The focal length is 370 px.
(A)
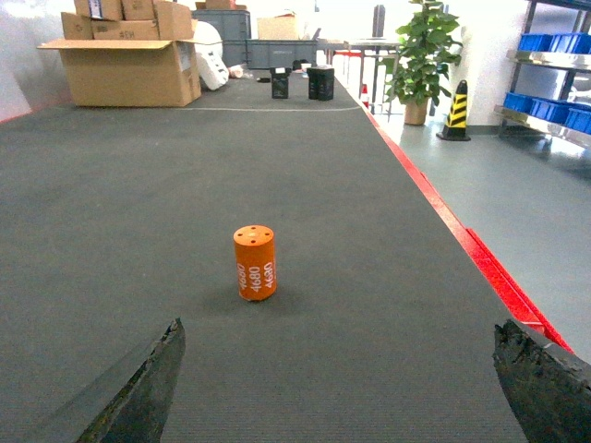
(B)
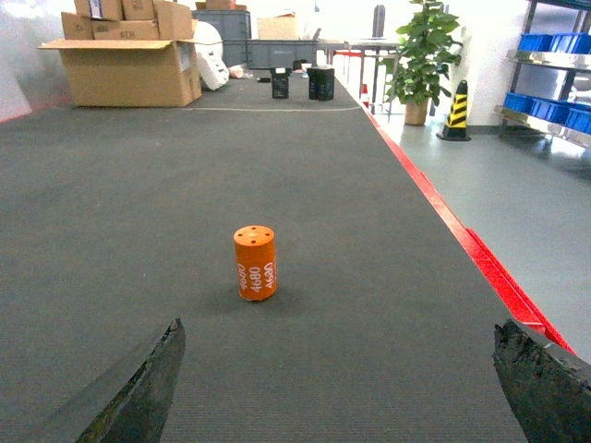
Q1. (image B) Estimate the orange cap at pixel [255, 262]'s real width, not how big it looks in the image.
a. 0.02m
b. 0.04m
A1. b

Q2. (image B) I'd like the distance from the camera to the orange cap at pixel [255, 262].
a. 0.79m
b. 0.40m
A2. b

